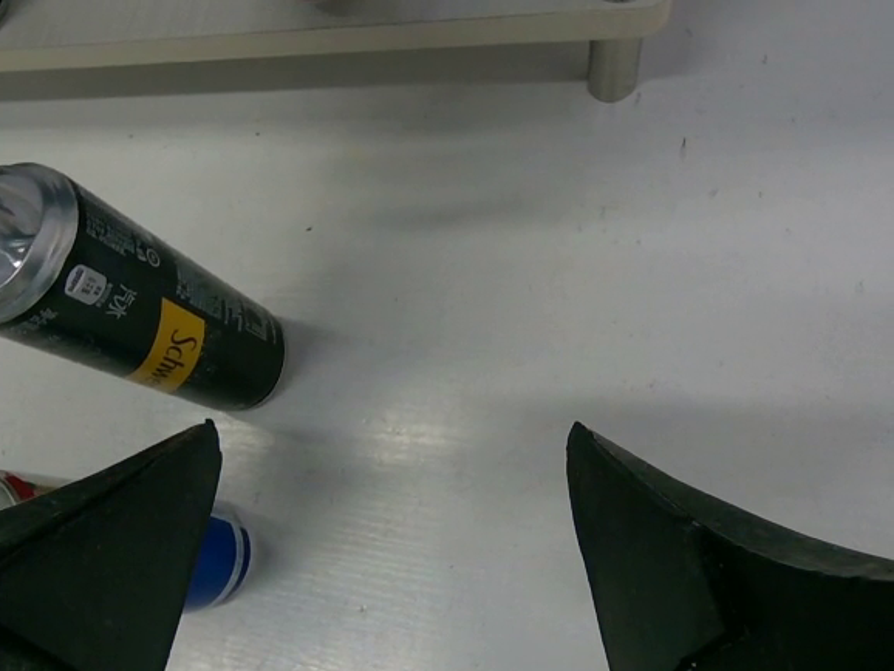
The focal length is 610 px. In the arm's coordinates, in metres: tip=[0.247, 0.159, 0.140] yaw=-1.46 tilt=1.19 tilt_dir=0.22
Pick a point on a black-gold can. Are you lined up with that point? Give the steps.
Black-gold can: pixel (36, 263)
Going straight down, the gripper lands at: (478, 494)
Gap right in the image ≈ -0.104 m
Gap up in the image ≈ 0.054 m
Image right, in the arm's axes = (cos(yaw), sin(yaw)) = (cos(-1.46), sin(-1.46)) = (0.111, -0.994)
Image up, in the arm's axes = (-sin(yaw), cos(yaw)) = (0.994, 0.111)
Move = gap right * image right + gap up * image up = -0.104 * (0.111, -0.994) + 0.054 * (0.994, 0.111) = (0.042, 0.109) m
Goal = tip + move = (0.247, 0.159) + (0.042, 0.109) = (0.289, 0.268) m
Distance to move = sqrt(0.042^2 + 0.109^2) = 0.117 m
Lined up (within 0.02 m)? 0.117 >= 0.02, so no
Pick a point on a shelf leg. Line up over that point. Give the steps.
Shelf leg: pixel (613, 65)
Going straight down, the gripper lands at: (478, 494)
Gap right in the image ≈ 0.074 m
Gap up in the image ≈ 0.197 m
Image right, in the arm's axes = (cos(yaw), sin(yaw)) = (cos(-1.46), sin(-1.46)) = (0.111, -0.994)
Image up, in the arm's axes = (-sin(yaw), cos(yaw)) = (0.994, 0.111)
Move = gap right * image right + gap up * image up = 0.074 * (0.111, -0.994) + 0.197 * (0.994, 0.111) = (0.204, -0.052) m
Goal = tip + move = (0.247, 0.159) + (0.204, -0.052) = (0.451, 0.107) m
Distance to move = sqrt(0.204^2 + (-0.052)^2) = 0.211 m
Lined up before moving (within 0.02 m)? 0.211 >= 0.02, so no
